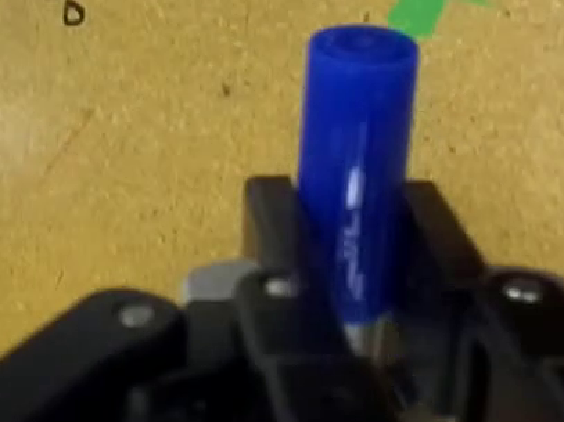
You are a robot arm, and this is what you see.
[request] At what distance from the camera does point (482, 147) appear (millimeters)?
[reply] About 439 mm.
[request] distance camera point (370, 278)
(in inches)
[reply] About 6.3 in.
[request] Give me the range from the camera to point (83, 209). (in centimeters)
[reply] About 50.3 cm.
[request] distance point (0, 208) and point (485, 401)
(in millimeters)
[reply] About 421 mm.
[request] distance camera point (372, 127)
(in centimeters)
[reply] About 15.1 cm.
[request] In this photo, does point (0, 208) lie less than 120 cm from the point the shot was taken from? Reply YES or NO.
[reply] YES.
